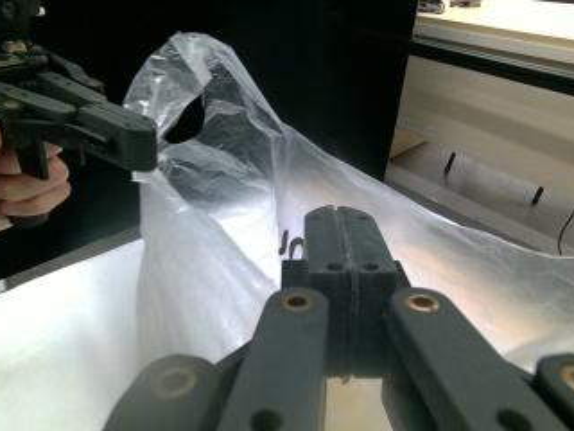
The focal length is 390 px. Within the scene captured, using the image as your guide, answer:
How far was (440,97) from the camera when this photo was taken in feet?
5.24

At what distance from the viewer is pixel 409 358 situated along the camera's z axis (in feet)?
0.20

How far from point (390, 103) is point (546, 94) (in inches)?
20.24

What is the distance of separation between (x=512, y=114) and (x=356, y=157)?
58.5cm

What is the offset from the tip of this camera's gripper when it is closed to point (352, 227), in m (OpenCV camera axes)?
(0.005, -0.003, -0.006)

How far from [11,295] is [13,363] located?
0.12 m

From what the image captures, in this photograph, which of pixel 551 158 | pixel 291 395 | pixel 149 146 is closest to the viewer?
pixel 291 395

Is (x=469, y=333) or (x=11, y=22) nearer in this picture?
(x=469, y=333)

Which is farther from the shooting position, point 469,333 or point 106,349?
point 106,349

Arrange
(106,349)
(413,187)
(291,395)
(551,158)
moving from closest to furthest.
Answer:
(291,395) → (106,349) → (551,158) → (413,187)

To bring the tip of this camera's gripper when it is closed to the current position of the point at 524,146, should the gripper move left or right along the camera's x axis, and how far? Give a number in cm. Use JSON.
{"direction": "right", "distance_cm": 86.2}

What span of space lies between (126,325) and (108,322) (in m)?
0.03

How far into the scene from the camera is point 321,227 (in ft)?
0.35

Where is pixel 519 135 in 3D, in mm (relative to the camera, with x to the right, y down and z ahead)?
(854, -294, 1395)

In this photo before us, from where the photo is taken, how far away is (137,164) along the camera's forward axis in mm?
195

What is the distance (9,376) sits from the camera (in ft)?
1.38

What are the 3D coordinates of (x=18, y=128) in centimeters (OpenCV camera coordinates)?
(-12.7, -4.2, 18.9)

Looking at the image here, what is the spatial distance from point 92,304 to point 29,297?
0.09 meters

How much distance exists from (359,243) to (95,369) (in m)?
0.43

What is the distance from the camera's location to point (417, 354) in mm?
57

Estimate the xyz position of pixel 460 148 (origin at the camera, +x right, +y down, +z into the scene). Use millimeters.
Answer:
(732, -285, 1618)

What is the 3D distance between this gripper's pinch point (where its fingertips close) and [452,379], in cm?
6.4

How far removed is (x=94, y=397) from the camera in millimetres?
396

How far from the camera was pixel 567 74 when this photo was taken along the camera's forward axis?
2.830 feet

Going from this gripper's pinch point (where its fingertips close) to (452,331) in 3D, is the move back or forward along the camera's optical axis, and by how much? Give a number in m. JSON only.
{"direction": "back", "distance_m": 0.052}

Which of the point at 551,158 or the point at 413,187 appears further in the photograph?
the point at 413,187

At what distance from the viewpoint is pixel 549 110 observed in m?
1.28
